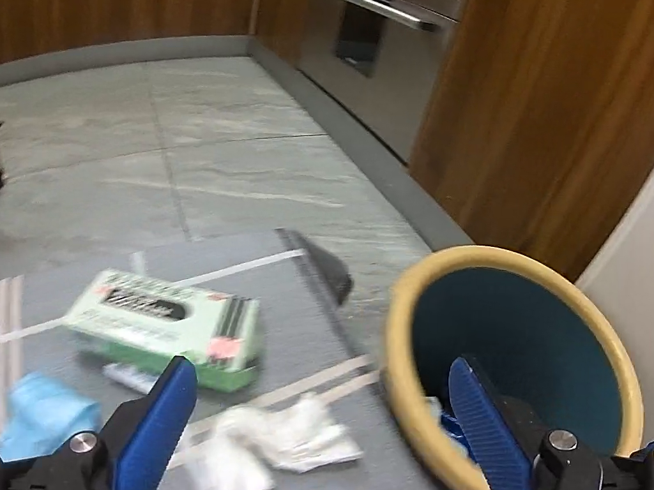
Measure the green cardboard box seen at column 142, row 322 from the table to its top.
around 1.2 inches

